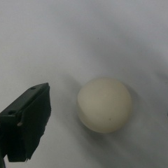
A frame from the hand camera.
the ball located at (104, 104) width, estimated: 3.7 cm
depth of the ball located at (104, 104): 9.5 cm
